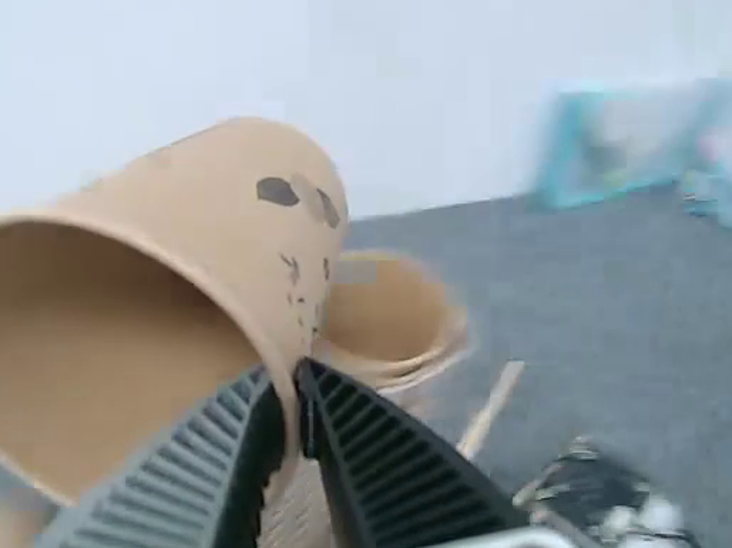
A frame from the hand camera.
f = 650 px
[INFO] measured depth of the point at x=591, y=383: 46 cm.
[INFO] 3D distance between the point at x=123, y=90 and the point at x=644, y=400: 43 cm.
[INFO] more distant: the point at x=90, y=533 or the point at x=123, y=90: The point at x=123, y=90.
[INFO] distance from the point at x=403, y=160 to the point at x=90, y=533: 56 cm.
